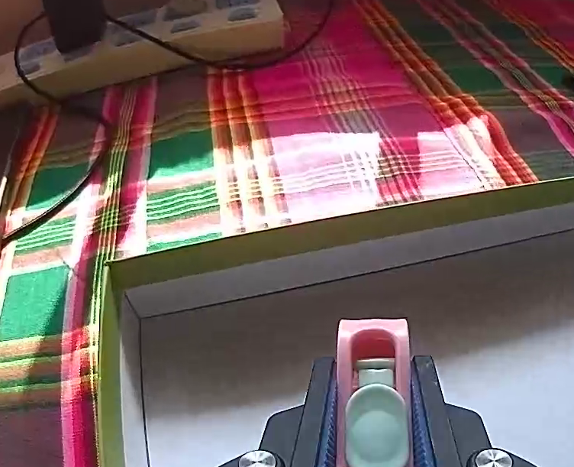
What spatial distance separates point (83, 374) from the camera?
0.164m

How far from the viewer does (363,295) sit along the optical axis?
0.578 feet

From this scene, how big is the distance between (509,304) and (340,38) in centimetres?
24.6

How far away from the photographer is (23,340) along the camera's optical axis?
17.5 centimetres

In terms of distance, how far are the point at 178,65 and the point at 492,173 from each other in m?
0.222

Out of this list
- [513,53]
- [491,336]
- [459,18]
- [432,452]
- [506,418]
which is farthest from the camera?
[459,18]

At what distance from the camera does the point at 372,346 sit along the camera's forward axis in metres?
0.111

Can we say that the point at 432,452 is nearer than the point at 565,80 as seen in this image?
Yes

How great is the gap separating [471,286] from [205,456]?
11.8cm

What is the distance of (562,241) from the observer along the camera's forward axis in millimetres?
184

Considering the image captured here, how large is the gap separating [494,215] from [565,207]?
0.124ft

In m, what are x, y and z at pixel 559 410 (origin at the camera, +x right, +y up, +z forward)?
(0.093, -0.062, 0.136)

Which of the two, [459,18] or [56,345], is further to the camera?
[459,18]

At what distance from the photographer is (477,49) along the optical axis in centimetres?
32.0

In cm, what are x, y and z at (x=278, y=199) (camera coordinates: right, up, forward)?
(-0.4, 1.6, 21.6)

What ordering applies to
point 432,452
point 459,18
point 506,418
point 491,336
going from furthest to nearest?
1. point 459,18
2. point 491,336
3. point 506,418
4. point 432,452

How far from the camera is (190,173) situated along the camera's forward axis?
0.234 meters

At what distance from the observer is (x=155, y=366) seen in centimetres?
16.3

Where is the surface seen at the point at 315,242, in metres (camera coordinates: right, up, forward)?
(0.010, -0.003, 0.166)

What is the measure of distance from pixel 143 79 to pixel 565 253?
0.285 metres

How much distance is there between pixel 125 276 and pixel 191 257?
0.083ft

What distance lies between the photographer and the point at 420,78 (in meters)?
0.289

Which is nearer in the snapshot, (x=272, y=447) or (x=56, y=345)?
(x=272, y=447)
